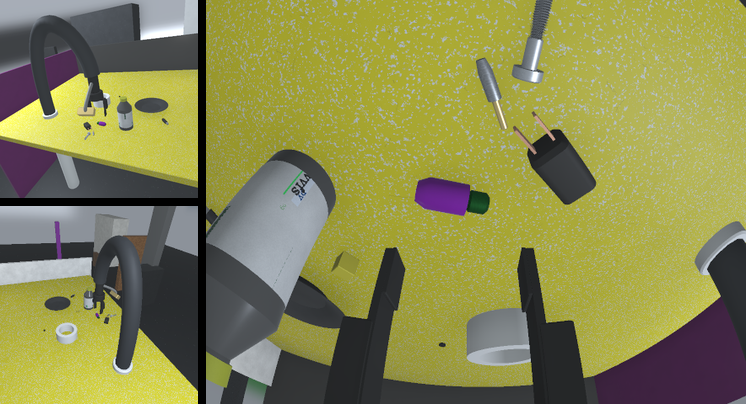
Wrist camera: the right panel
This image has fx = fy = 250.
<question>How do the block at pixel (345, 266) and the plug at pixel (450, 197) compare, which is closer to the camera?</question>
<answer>plug</answer>
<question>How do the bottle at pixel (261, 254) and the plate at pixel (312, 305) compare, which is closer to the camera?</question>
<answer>bottle</answer>
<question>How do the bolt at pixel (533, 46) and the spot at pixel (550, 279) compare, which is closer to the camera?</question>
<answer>bolt at pixel (533, 46)</answer>
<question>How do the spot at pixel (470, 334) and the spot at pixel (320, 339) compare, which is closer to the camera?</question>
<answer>spot at pixel (470, 334)</answer>
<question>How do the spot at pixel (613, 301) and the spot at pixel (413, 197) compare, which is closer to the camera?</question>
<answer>spot at pixel (413, 197)</answer>
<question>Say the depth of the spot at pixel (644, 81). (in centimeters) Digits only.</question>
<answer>11.3</answer>
